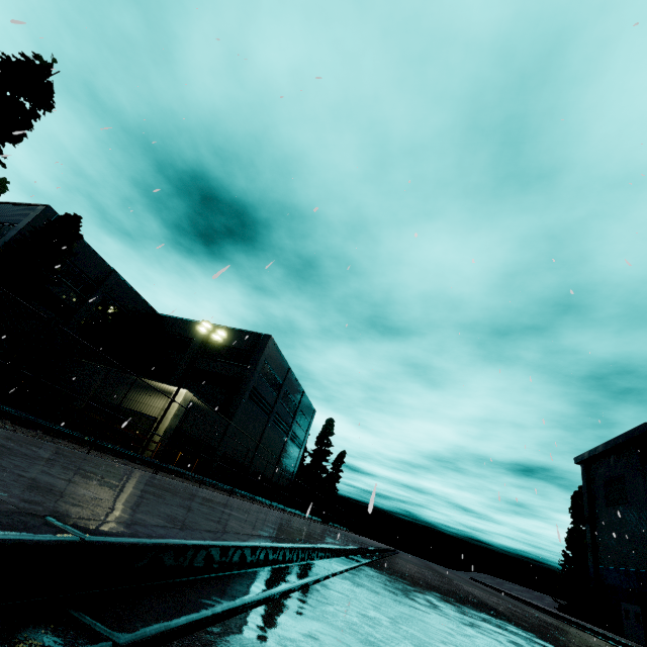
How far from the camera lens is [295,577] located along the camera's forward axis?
11.6 feet

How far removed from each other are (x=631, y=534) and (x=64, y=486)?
4325 cm

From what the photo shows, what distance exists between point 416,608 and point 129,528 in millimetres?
5137

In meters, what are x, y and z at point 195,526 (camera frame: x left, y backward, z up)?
(1.21, -3.05, -1.91)

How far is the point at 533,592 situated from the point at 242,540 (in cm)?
7726

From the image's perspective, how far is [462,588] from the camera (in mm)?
15211

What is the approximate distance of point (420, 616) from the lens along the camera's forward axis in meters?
4.48

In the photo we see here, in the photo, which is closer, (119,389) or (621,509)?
(119,389)

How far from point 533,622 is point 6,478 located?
15752 mm

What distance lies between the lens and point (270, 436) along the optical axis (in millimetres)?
40281

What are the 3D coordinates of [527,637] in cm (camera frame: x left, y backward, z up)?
(-408, -648, -629)

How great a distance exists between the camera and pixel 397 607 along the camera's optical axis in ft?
14.9

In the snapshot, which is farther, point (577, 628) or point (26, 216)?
point (26, 216)

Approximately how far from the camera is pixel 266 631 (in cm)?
205

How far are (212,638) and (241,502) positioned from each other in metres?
10.8

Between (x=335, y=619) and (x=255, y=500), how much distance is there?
17.8 metres

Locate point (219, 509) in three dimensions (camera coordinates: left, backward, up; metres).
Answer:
(1.86, -5.81, -3.33)

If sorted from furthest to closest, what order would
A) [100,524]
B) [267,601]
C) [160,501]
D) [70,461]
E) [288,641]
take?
1. [70,461]
2. [160,501]
3. [267,601]
4. [288,641]
5. [100,524]

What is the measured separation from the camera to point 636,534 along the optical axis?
28266 mm

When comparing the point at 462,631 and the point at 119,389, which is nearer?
the point at 462,631

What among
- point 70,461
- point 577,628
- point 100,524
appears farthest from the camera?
point 577,628

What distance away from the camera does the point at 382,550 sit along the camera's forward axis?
20156 millimetres

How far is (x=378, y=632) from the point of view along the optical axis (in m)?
2.95
